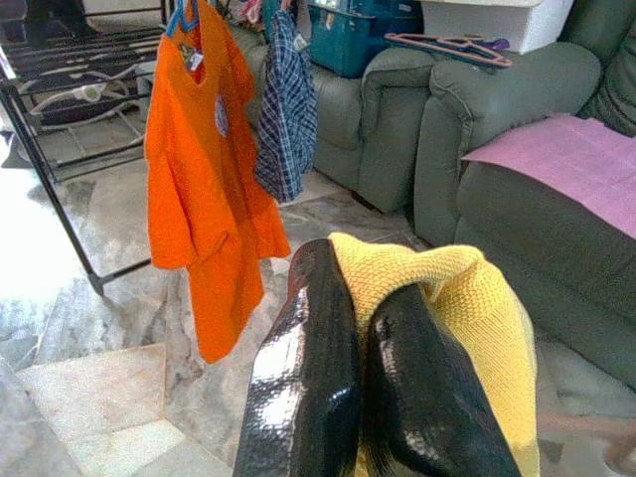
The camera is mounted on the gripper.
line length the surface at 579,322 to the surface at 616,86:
70.4 cm.
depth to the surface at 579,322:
94.4 cm.
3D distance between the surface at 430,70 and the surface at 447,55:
5.4 cm.
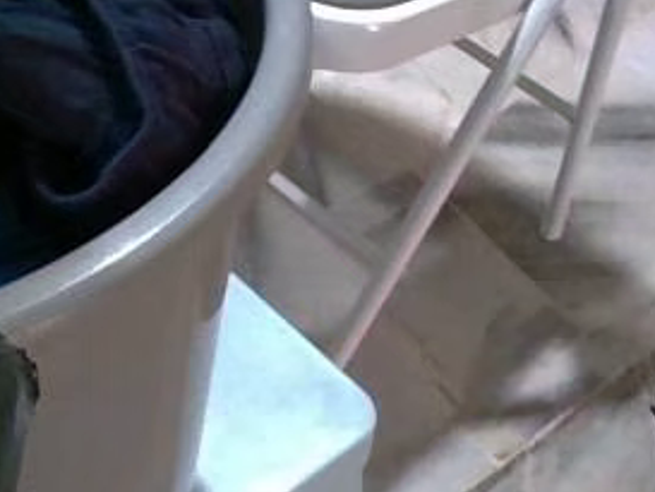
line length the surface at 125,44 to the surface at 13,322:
9.0 cm.
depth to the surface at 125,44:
27.2 cm.
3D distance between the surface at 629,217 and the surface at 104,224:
102.2 cm.
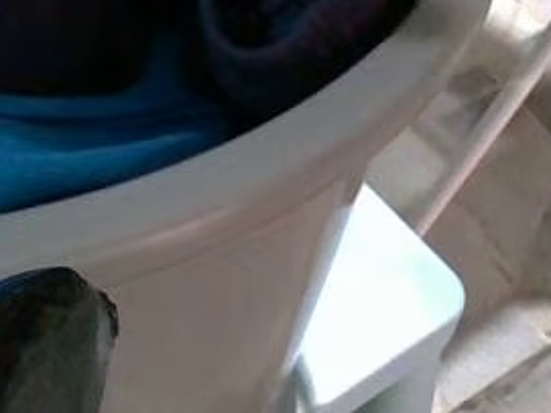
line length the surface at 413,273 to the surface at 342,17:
35.7 cm.
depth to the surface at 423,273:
53.2 cm.
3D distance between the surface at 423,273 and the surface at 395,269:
1.9 cm.
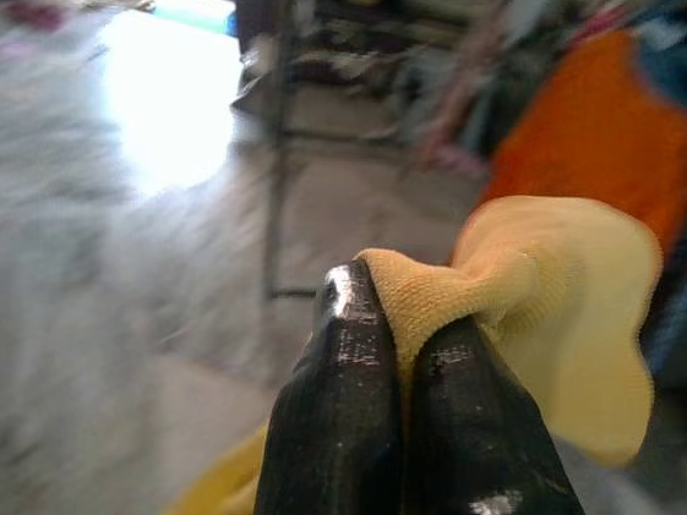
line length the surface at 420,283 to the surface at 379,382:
1.8 cm.
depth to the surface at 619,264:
11.5 cm.
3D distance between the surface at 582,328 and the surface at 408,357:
6.2 cm.
